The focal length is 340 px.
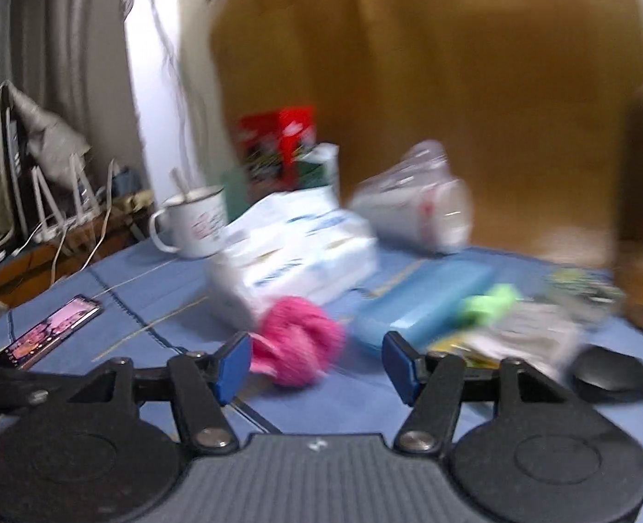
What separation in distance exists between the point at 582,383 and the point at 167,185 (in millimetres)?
789

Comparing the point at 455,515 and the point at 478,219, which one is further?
the point at 478,219

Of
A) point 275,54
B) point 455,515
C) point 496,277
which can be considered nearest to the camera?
point 455,515

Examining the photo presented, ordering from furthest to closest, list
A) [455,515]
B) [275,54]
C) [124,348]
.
[275,54], [124,348], [455,515]

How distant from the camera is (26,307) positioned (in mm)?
382

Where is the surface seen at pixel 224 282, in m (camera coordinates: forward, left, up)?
(0.257, 0.075, -0.016)

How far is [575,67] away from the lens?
266mm

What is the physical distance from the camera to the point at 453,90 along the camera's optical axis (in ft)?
1.232

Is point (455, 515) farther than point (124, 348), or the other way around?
point (124, 348)

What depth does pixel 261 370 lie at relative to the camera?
0.193 metres

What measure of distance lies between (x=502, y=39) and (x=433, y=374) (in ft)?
1.353

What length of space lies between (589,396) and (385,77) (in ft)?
1.435

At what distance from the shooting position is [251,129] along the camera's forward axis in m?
0.443

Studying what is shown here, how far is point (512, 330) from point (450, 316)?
0.153ft

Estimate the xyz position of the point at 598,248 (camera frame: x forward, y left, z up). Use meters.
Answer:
(0.311, -0.330, 0.015)

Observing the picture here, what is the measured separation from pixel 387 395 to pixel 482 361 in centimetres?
6.4

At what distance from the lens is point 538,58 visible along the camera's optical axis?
0.290 meters

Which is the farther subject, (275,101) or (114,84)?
(114,84)

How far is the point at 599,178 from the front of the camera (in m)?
0.302

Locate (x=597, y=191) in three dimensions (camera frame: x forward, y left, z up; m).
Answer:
(0.309, -0.332, 0.083)

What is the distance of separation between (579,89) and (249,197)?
1.547ft

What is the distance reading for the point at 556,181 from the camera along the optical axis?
13.42 inches

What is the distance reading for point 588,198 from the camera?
320mm
